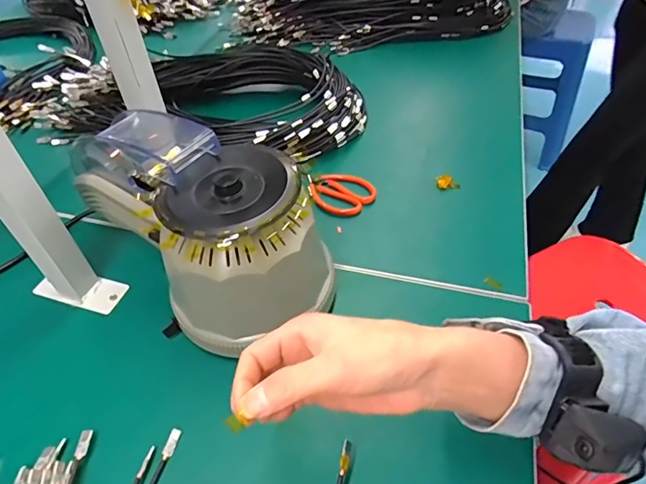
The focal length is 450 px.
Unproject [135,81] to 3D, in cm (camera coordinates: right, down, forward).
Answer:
(-20.4, -17.4, 48.6)

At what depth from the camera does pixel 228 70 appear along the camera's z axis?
74.4cm

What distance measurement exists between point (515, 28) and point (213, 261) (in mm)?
853

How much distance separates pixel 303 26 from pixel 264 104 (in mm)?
228

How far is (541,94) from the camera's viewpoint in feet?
6.182

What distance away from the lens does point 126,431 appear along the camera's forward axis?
37.7cm

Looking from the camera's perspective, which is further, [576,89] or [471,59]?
[576,89]

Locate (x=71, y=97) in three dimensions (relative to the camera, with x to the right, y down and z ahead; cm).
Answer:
(-41.7, -23.9, 74.1)

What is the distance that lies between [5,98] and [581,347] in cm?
92.5

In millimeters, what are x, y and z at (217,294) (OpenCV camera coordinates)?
(-99, 49, 420)

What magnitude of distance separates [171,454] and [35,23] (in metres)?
1.155

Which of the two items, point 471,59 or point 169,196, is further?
point 471,59

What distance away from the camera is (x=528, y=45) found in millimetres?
1626

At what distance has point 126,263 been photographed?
502 millimetres

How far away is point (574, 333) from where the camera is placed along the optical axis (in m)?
0.316

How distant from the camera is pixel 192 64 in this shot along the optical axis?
29.46 inches

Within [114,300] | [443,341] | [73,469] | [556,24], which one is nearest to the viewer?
[443,341]

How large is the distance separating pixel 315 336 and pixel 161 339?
227mm

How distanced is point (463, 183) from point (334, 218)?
0.177m

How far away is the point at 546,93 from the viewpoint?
186.3cm

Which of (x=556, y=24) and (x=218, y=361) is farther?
(x=556, y=24)

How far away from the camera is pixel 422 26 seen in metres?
0.893

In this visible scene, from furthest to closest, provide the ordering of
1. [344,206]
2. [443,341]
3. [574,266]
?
[574,266] > [344,206] > [443,341]
